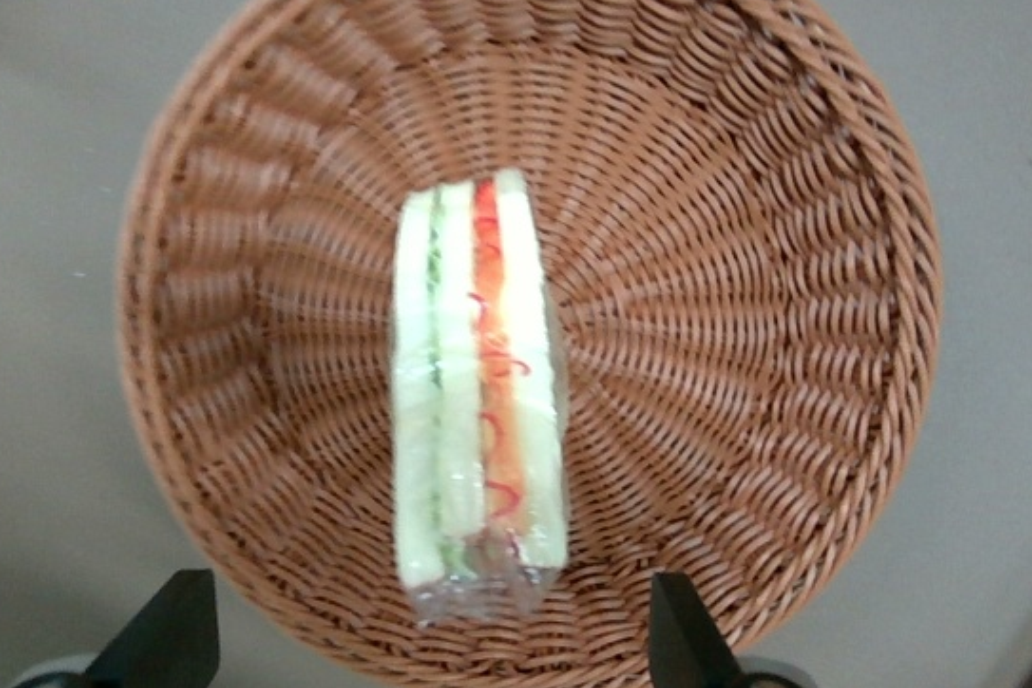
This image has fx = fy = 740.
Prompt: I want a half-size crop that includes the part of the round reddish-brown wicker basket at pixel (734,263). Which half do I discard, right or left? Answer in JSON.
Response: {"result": "left"}

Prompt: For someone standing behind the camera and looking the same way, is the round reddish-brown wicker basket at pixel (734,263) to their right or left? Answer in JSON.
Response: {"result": "right"}

